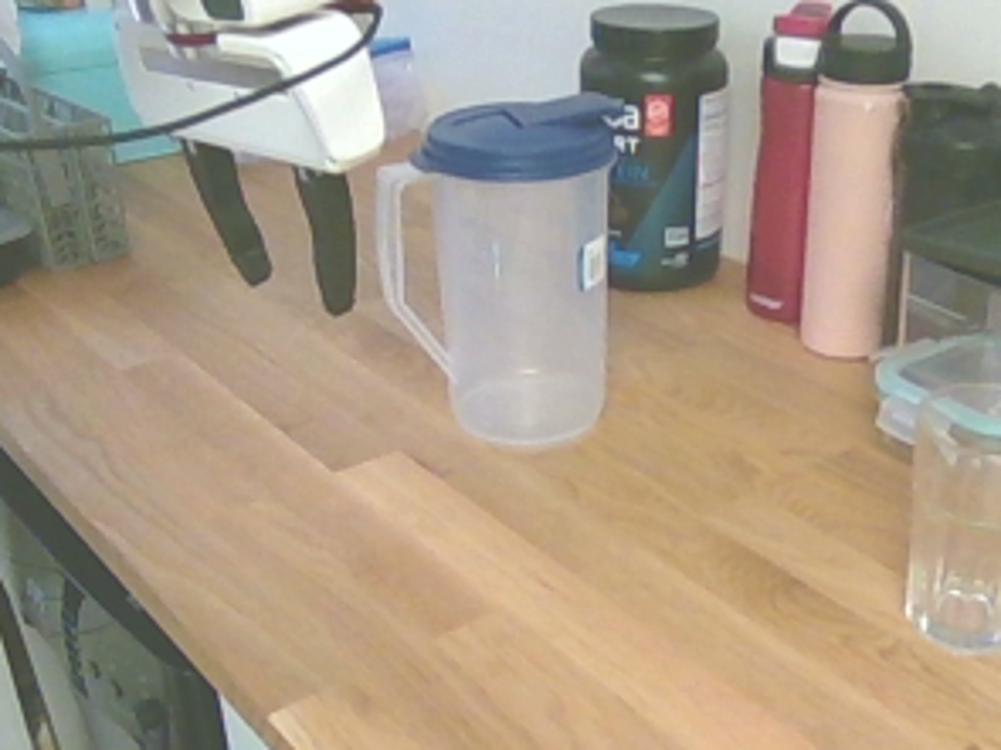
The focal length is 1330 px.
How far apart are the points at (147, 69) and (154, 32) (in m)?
0.032
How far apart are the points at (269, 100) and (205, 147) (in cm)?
10.3
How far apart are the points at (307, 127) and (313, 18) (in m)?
0.053
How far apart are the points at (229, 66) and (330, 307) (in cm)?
14.1
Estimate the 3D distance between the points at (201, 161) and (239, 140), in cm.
6.5
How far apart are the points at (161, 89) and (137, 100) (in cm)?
3.3
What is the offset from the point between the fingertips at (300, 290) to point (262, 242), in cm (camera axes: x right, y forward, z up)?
-2.8, 1.7, 3.2
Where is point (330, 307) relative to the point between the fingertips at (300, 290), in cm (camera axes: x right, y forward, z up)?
2.7, -3.6, -1.5
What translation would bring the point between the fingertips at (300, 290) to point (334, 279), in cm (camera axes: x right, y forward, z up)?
3.1, -4.6, 0.0
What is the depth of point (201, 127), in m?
0.751
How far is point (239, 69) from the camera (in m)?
0.702
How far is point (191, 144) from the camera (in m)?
0.783
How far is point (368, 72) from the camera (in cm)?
68.2
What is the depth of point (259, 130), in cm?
71.3
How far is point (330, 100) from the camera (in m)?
0.668
